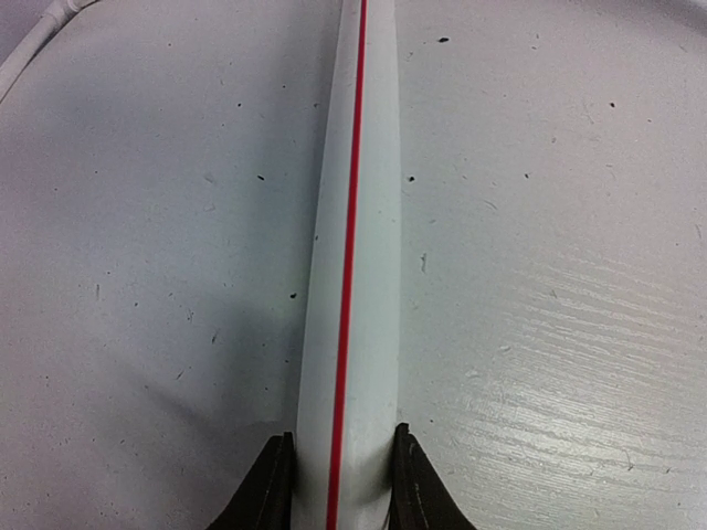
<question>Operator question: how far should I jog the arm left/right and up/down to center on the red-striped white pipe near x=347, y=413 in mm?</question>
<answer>1 millimetre to the right; 10 millimetres up</answer>
